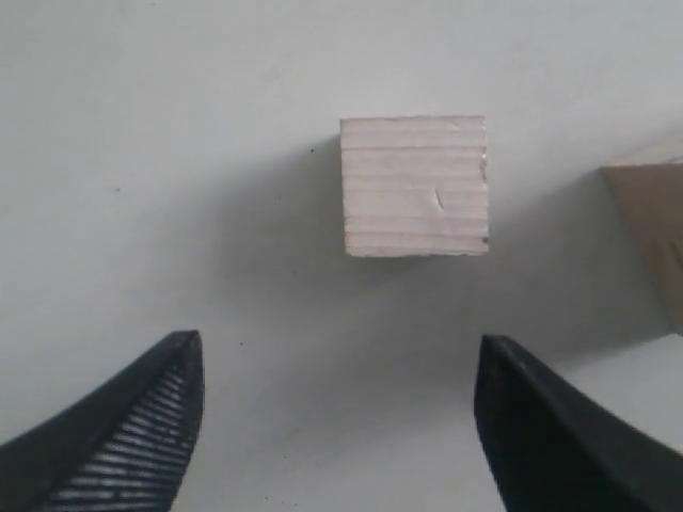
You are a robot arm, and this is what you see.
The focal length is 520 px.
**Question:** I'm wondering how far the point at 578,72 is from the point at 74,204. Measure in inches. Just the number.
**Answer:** 8.9

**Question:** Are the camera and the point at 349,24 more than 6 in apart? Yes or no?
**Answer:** yes

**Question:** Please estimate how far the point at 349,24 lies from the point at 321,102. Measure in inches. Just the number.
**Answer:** 1.4

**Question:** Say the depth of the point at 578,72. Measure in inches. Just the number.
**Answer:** 8.7

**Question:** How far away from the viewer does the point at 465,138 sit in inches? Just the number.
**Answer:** 7.0

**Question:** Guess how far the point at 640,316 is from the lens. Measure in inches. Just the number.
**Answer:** 9.0

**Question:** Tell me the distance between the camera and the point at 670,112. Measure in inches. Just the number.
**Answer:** 8.7

